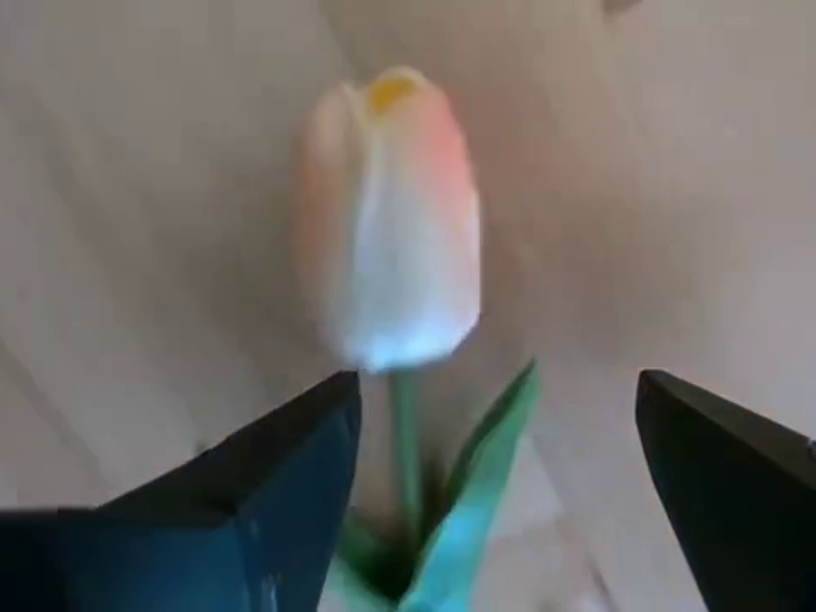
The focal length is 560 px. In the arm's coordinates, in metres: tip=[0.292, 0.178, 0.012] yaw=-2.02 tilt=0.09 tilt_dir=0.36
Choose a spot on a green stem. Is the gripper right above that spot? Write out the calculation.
Green stem: pixel (402, 381)
Where the gripper would land: (502, 360)
Gap right in the picture ≈ -0.023 m
Gap up in the picture ≈ -0.005 m
Picture right, in the arm's axes = (cos(yaw), sin(yaw)) = (cos(-2.02), sin(-2.02)) = (-0.434, -0.901)
Picture up, in the arm's axes = (-sin(yaw), cos(yaw)) = (0.901, -0.434)
Move = gap right × picture right + gap up × picture up = -0.023 × (-0.434, -0.901) + (-0.005) × (0.901, -0.434) = (0.005, 0.023) m
Goal = tip + move = (0.292, 0.178) + (0.005, 0.023) = (0.297, 0.201) m
Length of the move = √(0.005² + 0.023²) = 0.024 m
Lined up (within 0.02 m)? 0.024 ≥ 0.02, so no
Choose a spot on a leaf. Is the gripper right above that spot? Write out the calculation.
Leaf: pixel (476, 459)
Where the gripper would land: (502, 360)
Gap right in the picture ≈ -0.005 m
Gap up in the picture ≈ -0.024 m
Picture right, in the arm's axes = (cos(yaw), sin(yaw)) = (cos(-2.02), sin(-2.02)) = (-0.434, -0.901)
Picture up, in the arm's axes = (-sin(yaw), cos(yaw)) = (0.901, -0.434)
Move = gap right × picture right + gap up × picture up = -0.005 × (-0.434, -0.901) + (-0.024) × (0.901, -0.434) = (-0.019, 0.015) m
Goal = tip + move = (0.292, 0.178) + (-0.019, 0.015) = (0.273, 0.193) m
Length of the move = √((-0.019)² + 0.015²) = 0.024 m
Lined up (within 0.02 m)? 0.024 ≥ 0.02, so no
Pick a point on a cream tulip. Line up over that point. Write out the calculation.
Cream tulip: pixel (386, 230)
Where the gripper would land: (502, 360)
Gap right in the picture ≈ -0.021 m
Gap up in the picture ≈ 0.033 m
Picture right, in the arm's axes = (cos(yaw), sin(yaw)) = (cos(-2.02), sin(-2.02)) = (-0.434, -0.901)
Picture up, in the arm's axes = (-sin(yaw), cos(yaw)) = (0.901, -0.434)
Move = gap right × picture right + gap up × picture up = -0.021 × (-0.434, -0.901) + 0.033 × (0.901, -0.434) = (0.039, 0.005) m
Goal = tip + move = (0.292, 0.178) + (0.039, 0.005) = (0.331, 0.183) m
Length of the move = √(0.039² + 0.005²) = 0.039 m
Already lined up (within 0.02 m)? 0.039 ≥ 0.02, so no
